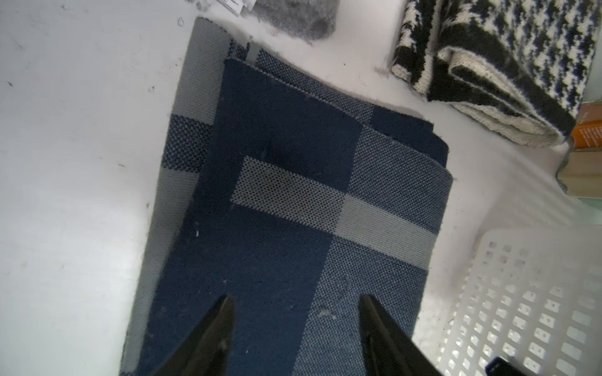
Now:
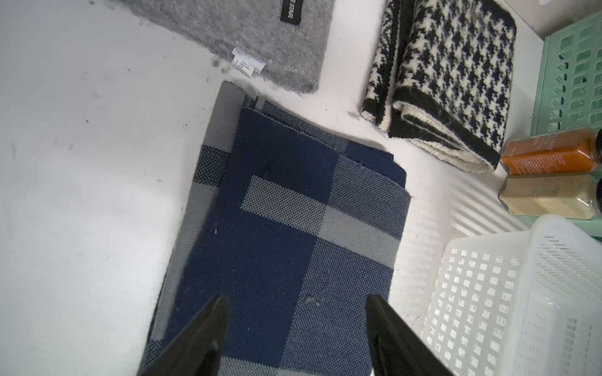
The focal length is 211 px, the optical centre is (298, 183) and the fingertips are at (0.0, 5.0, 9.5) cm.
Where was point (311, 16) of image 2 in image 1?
out of view
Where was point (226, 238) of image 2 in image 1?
[213, 241]
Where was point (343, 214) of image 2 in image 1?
[367, 204]
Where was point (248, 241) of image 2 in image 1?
[242, 244]
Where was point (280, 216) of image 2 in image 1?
[284, 209]
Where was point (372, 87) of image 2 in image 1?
[407, 31]
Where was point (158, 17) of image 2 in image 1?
out of view
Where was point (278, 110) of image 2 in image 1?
[279, 64]
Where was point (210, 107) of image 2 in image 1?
[181, 58]
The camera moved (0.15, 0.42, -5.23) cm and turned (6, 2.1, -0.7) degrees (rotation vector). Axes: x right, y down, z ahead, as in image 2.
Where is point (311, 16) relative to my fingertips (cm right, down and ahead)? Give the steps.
Match in image 1: out of view, so can't triangulate
Depth ≈ 19.2 cm
Right of the camera ≈ 1.2 cm
Down from the camera ≈ -14.4 cm
From the fingertips = (right, down, depth) − fingertips = (1.2, -14.4, 19.2) − (0.0, 5.0, 9.5) = (1.2, -19.4, 9.7) cm
Is that point where the fingertips would close? no
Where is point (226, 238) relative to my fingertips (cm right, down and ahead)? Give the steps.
Match in image 1: (213, 241)
Lens distortion: small
Corrected for the turn = (213, 241) rotated by (-6, -2.1, 0.7) degrees = (200, 266)
Shift in y = 266 − 238 = 28 px
Pixels from centre = 266 − 183 = 83 px
Depth = (focal length × move down − pixels from centre × move ahead) / shift = (211 × 0.42 − 83 × (-5.23)) / 28 = (88.62 − (-434.09)) / 28 = 522.71 / 28 = 18.7 cm
Right of the camera ≈ -6.3 cm
Down from the camera ≈ 4.6 cm
From the fingertips = (right, down, depth) − fingertips = (-6.3, 4.6, 18.7) − (0.0, 5.0, 9.5) = (-6.3, -0.4, 9.2) cm
Is that point where the fingertips would close? no
